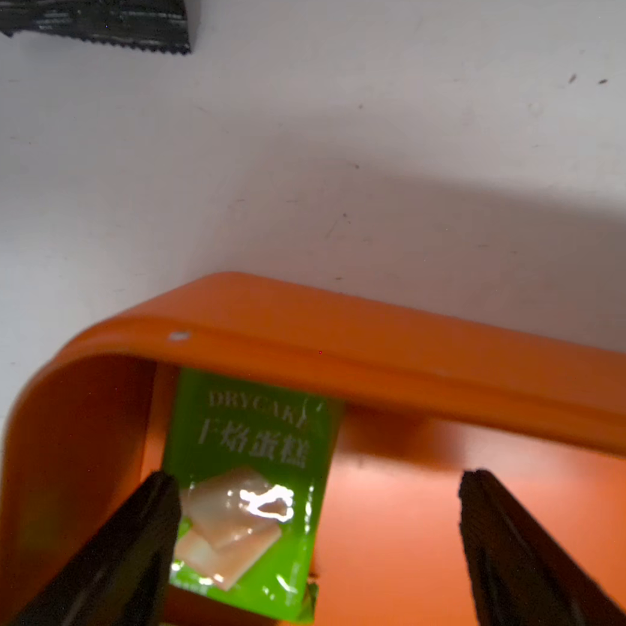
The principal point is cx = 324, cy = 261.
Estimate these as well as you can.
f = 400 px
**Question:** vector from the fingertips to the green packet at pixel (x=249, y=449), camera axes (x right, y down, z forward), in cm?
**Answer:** (-1.8, -0.6, 0.6)

